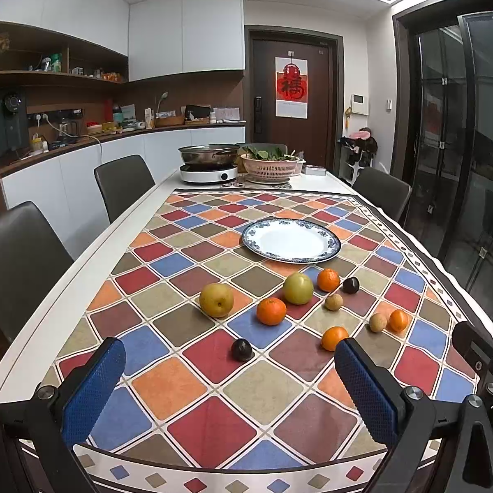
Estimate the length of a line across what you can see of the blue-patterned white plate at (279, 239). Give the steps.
Real span ≈ 21.7 cm
Edges: (242, 236), (341, 245)
Apparent span = √((341 - 242)² + (245 - 236)²) = 99 px
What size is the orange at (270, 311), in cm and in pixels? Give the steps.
Real span ≈ 4.1 cm
Edges: (256, 311), (286, 311)
Apparent span = 286 - 256 = 30 px
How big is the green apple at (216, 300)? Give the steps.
Real span ≈ 4.8 cm
Edges: (198, 300), (233, 300)
Apparent span = 233 - 198 = 35 px
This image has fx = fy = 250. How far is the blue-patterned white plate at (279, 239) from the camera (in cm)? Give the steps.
Distance = focal length × real span / apparent span = 250 × 21.7 / 99 = 54.8 cm
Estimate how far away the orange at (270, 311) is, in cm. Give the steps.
Distance = focal length × real span / apparent span = 250 × 4.1 / 30 = 34.2 cm
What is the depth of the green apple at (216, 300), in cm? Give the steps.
Distance = focal length × real span / apparent span = 250 × 4.8 / 35 = 34.3 cm
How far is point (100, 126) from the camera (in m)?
1.517
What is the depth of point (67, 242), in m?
1.067
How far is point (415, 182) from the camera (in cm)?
154.9
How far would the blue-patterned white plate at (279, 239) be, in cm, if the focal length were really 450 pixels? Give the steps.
Distance = focal length × real span / apparent span = 450 × 21.7 / 99 = 98.6 cm
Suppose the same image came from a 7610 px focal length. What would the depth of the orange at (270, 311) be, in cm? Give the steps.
Distance = focal length × real span / apparent span = 7610 × 4.1 / 30 = 1040.0 cm
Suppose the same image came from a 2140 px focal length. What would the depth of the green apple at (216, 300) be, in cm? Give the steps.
Distance = focal length × real span / apparent span = 2140 × 4.8 / 35 = 293.5 cm
